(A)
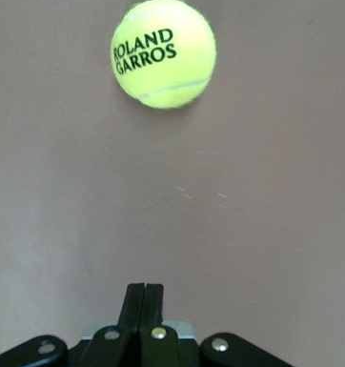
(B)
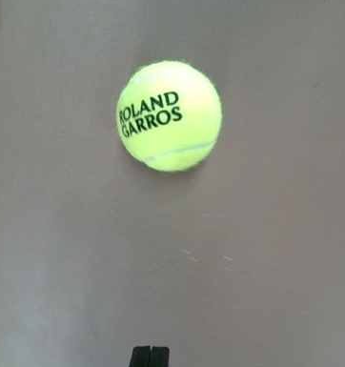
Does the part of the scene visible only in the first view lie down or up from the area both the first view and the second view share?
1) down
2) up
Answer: 1
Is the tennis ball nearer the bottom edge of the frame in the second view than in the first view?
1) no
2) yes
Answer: 2
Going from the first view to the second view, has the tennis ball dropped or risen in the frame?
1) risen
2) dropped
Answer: 2
